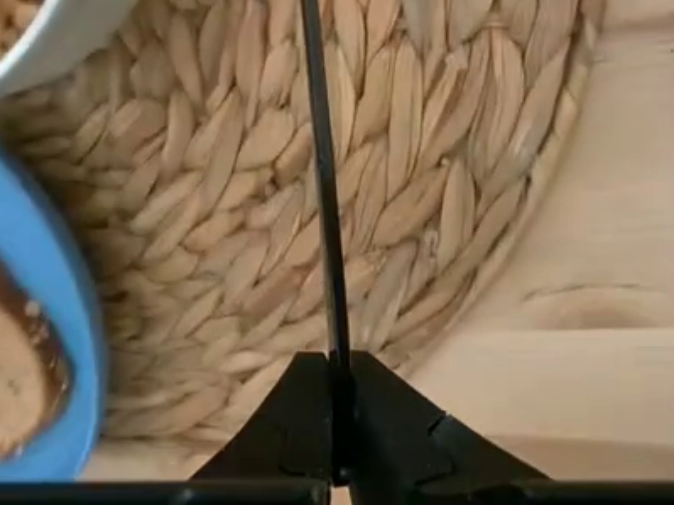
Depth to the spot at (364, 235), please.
Approx. 18.8 cm

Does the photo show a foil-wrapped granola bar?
No

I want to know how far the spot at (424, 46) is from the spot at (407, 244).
Approx. 6.1 cm

